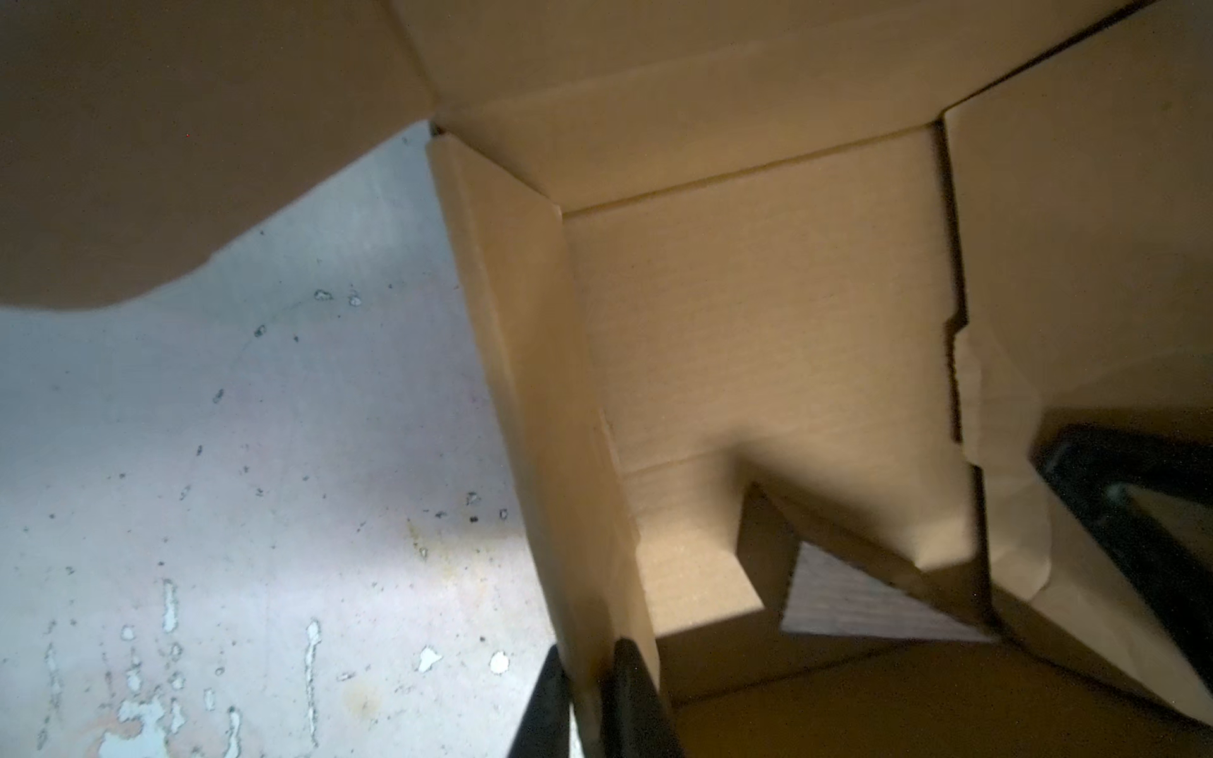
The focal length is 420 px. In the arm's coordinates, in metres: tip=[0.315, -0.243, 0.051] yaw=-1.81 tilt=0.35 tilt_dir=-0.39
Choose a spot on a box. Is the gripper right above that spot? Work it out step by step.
Box: pixel (709, 182)
Going straight down, the gripper lands at: (586, 661)
Offset right in the image ≈ 0.037 m
Offset up in the image ≈ 0.108 m
Image right, in the arm's axes = (cos(yaw), sin(yaw)) = (cos(-1.81), sin(-1.81)) = (-0.237, -0.972)
Image up, in the arm's axes = (-sin(yaw), cos(yaw)) = (0.972, -0.237)
Move = offset right × image right + offset up × image up = 0.037 × (-0.237, -0.972) + 0.108 × (0.972, -0.237) = (0.096, -0.062) m
Goal = tip + move = (0.315, -0.243) + (0.096, -0.062) = (0.411, -0.305) m
Distance to move = √(0.096² + (-0.062)²) = 0.114 m
Lined up (within 0.02 m)? 0.114 ≥ 0.02, so no
